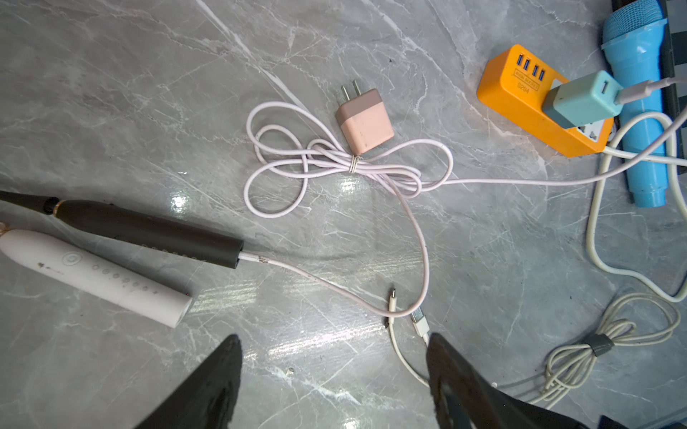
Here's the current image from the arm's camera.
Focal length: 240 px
Is the strip of image to the left of the orange power strip wider than the strip to its right?

yes

If this photo were flipped vertically, would the orange power strip appear on the right or left side of the gripper?

right

